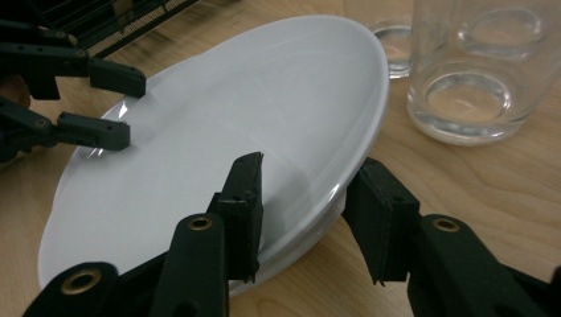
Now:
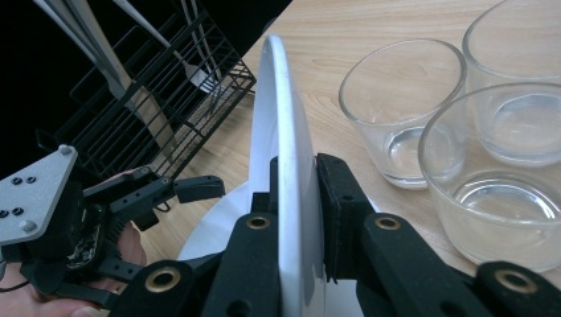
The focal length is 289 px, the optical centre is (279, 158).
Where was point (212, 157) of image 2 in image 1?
[171, 43]
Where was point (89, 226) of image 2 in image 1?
out of view
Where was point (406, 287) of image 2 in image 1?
on the gripper
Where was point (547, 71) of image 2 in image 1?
out of view
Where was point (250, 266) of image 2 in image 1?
on the gripper
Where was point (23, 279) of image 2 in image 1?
out of view
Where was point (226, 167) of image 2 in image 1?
[185, 51]
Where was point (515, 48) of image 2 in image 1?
out of view
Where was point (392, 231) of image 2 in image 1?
on the gripper
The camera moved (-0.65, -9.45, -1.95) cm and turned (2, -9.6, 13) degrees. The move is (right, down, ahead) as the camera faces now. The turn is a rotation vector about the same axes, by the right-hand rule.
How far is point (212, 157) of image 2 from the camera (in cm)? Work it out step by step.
In image 1: (171, 43)
Lens distortion: small
Corrected for the turn = (171, 43) rotated by (-2, 9.6, -13) degrees = (204, 80)
Parallax in y = 80 − 157 = -77 px
Pixels from centre = 80 − 158 = -78 px
Depth = (focal length × move down − pixels from centre × move ahead) ÷ parallax = (289 × (-9.45) − (-78) × (-1.95)) ÷ (-77) = (-2731.05 − 152.1) ÷ (-77) = -2883.15 ÷ (-77) = 37.4 cm
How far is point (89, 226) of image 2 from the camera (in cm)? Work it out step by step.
In image 1: out of view, so can't triangulate
Estimated depth ≈ 20.2 cm
